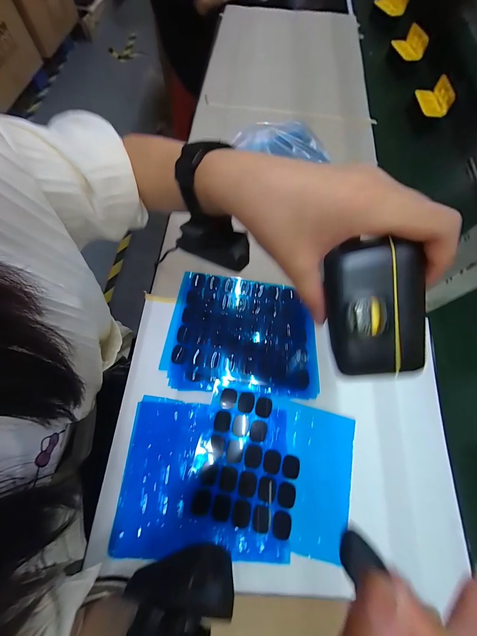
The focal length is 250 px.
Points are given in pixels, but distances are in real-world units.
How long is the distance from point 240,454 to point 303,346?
6.15 inches

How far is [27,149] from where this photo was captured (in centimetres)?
17.8

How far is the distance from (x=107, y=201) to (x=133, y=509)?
12.34 inches

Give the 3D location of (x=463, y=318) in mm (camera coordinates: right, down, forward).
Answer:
(528, 2, 586)

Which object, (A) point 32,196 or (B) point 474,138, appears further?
(B) point 474,138

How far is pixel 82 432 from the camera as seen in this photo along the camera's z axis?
0.347 meters

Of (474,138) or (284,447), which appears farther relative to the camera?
(474,138)

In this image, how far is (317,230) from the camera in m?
0.127

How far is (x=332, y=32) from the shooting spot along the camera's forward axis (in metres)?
0.785

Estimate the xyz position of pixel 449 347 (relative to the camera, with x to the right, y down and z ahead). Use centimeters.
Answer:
(51.5, 7.2, 60.9)

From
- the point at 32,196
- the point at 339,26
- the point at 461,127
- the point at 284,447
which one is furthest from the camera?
the point at 461,127

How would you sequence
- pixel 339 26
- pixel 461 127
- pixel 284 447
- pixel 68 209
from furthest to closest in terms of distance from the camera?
pixel 461 127 > pixel 339 26 > pixel 284 447 > pixel 68 209

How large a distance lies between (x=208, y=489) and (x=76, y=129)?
37.7cm

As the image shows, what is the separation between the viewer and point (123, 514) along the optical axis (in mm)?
267

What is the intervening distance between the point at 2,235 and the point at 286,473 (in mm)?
339

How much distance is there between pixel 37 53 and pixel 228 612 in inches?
112.76

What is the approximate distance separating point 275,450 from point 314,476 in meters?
0.051

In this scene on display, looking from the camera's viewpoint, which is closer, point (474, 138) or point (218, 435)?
point (218, 435)

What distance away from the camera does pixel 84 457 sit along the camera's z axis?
1.146ft

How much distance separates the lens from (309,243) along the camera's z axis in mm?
132

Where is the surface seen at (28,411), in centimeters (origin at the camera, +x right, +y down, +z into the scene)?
(-14.7, 6.6, 17.5)

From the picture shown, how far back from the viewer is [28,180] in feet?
0.559

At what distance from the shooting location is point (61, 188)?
0.194 meters
